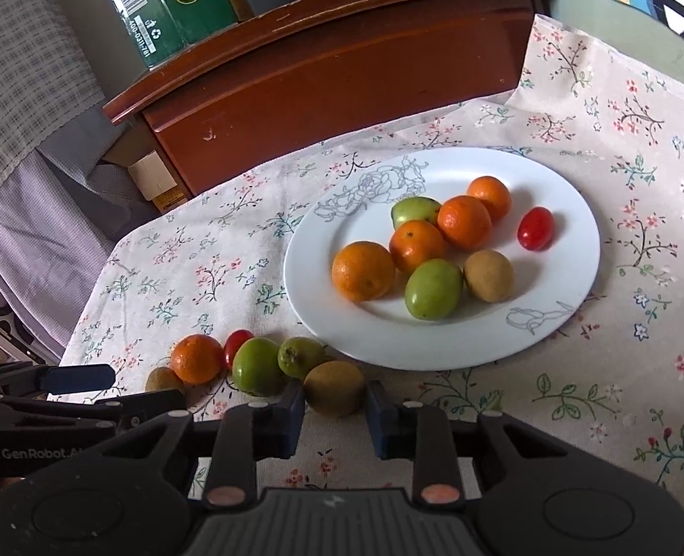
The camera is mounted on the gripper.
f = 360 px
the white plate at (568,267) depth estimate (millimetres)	172
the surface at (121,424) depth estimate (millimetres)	132
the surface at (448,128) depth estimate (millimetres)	337
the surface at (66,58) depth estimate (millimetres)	416
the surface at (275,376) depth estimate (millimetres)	185
